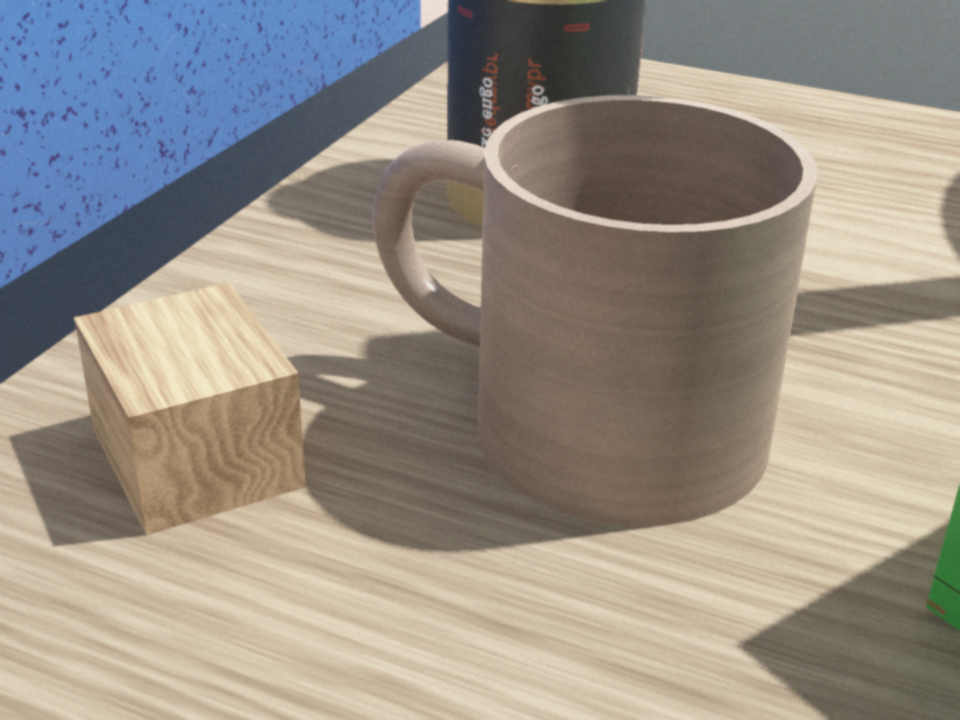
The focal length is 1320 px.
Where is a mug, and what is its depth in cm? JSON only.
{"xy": [620, 312], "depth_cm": 27.5}
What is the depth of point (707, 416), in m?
0.291
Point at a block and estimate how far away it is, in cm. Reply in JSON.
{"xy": [192, 405], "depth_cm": 28.7}
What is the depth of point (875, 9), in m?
0.635
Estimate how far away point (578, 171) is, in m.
0.330
